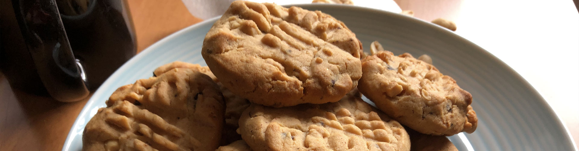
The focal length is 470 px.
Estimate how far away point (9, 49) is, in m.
0.237
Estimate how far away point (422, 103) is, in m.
0.201
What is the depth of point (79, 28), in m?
0.238
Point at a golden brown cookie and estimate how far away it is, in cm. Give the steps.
Position in the image: (417, 94)
Edges: (362, 65), (476, 125)
Size in the image = √((476 - 362)² + (125 - 65)²) = 129 px
Actual size ≈ 5.7 cm
Depth = focal length · actual size / size in the image = 470 · 5.7 / 129 = 20.8 cm
